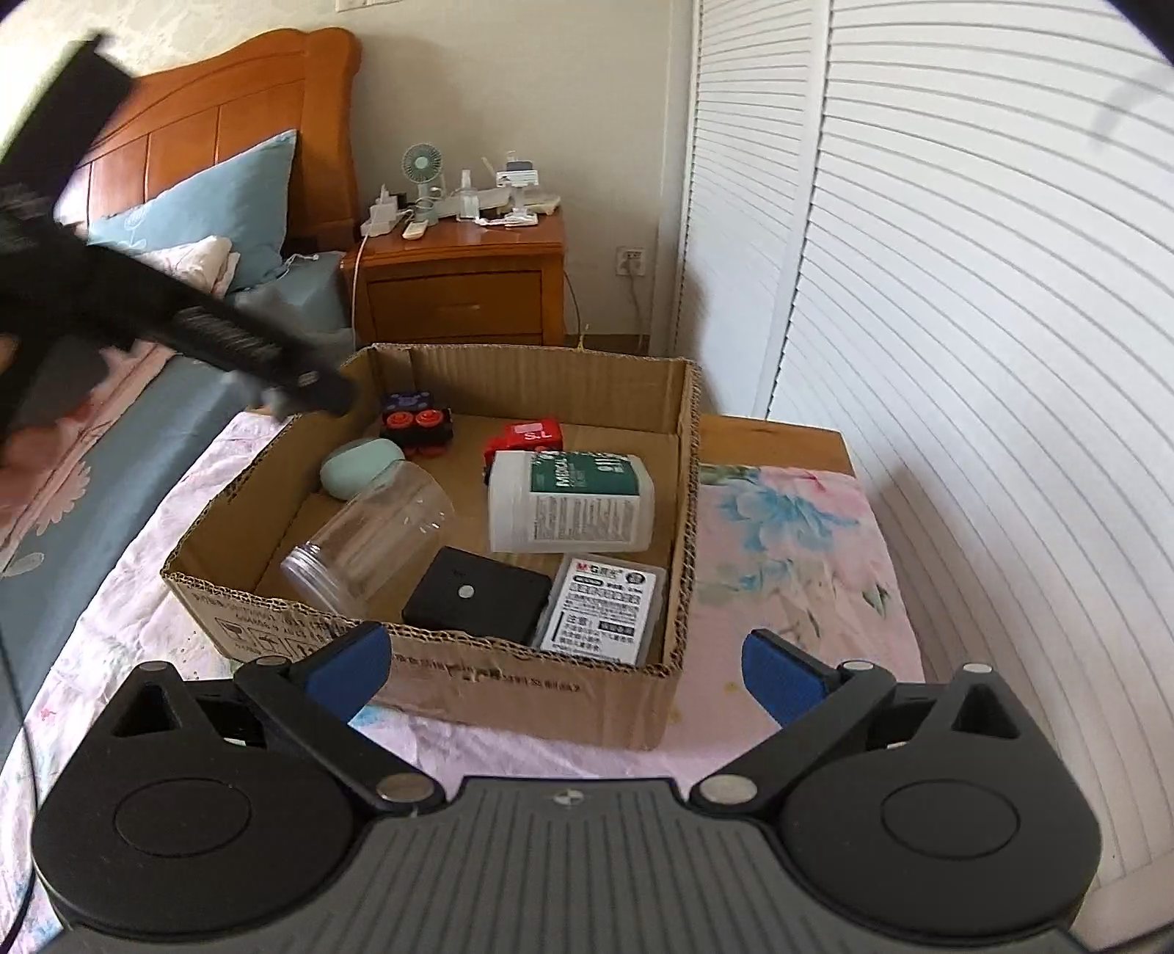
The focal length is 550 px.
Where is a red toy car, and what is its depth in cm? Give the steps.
Pixel: (525, 436)
Edge pixels: (483, 456), (560, 427)
Size in the image = √((560 - 483)² + (456 - 427)²) = 82 px
Physical size ≈ 5.3 cm
Depth = focal length × physical size / size in the image = 550 × 5.3 / 82 = 35.5 cm
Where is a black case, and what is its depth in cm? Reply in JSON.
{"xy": [478, 595], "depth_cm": 27.5}
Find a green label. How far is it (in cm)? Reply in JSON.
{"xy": [591, 473], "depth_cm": 28.0}
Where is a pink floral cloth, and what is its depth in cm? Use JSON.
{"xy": [793, 544], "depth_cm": 32.8}
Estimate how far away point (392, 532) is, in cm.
26.9
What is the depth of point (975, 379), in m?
0.338
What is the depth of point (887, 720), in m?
0.077
